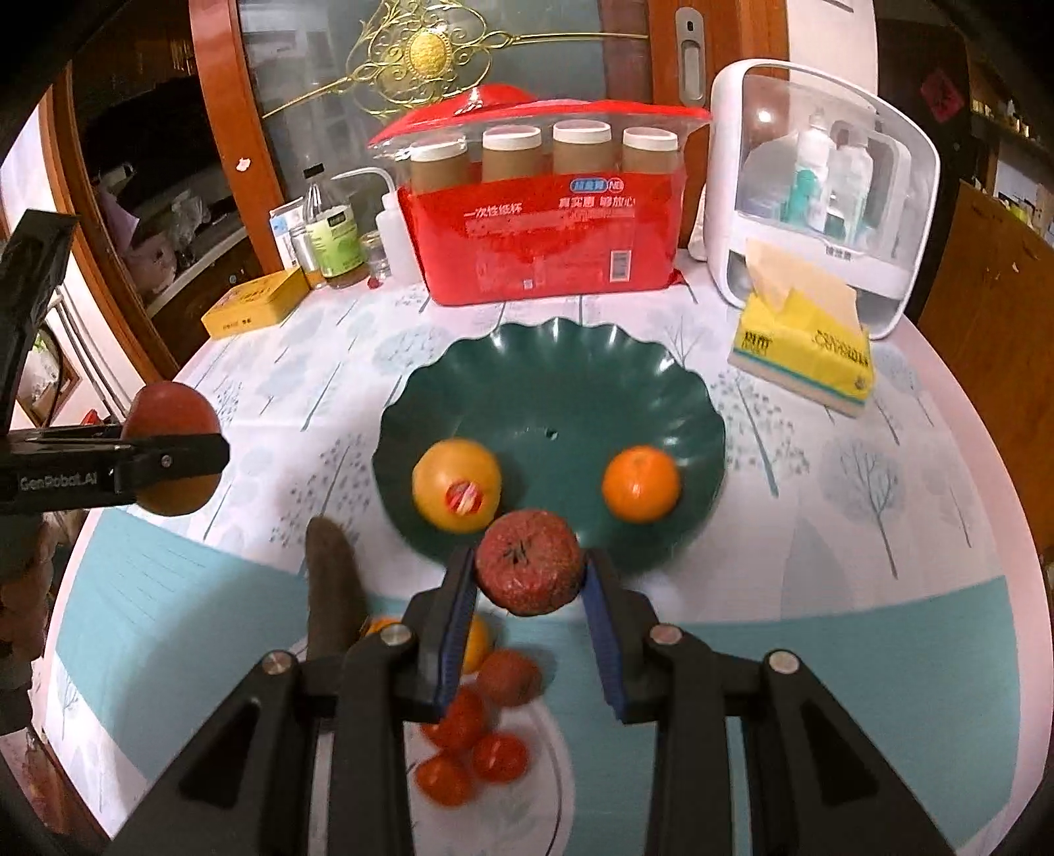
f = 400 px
Operator: Rebuilding this photo as paper cutout layers, should the small orange at [642, 482] be placed in front of the small dark red bumpy fruit at [528, 557]?
Robot: No.
Operator: A laser rangefinder at the camera fires one pulse that strikes both the small orange at [642, 482] and the small dark red bumpy fruit at [528, 557]. Does the reflection off the small orange at [642, 482] come back earlier?
Robot: No.
